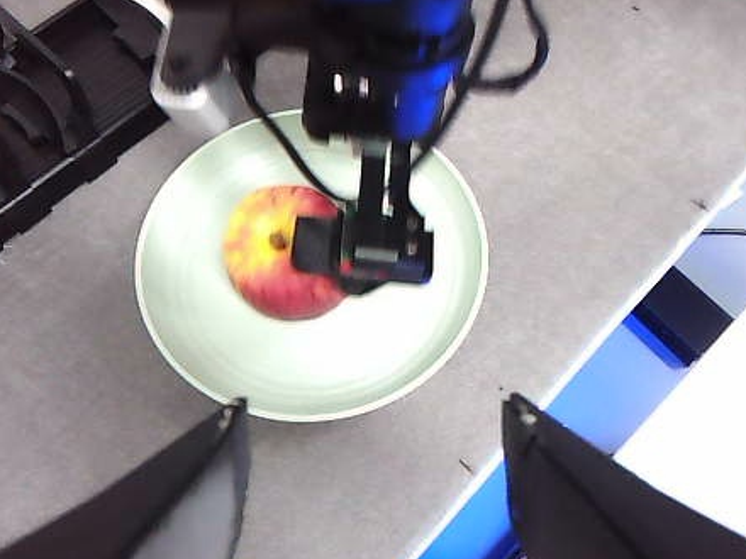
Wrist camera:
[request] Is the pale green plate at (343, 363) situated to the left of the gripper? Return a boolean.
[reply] True
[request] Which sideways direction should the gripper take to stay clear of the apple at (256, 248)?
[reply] Right.
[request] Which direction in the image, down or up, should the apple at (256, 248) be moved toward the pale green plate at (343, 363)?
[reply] Down.
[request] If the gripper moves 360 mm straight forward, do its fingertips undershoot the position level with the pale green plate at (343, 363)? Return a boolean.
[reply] False
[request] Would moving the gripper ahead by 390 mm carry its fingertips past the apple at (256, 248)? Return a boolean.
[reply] True
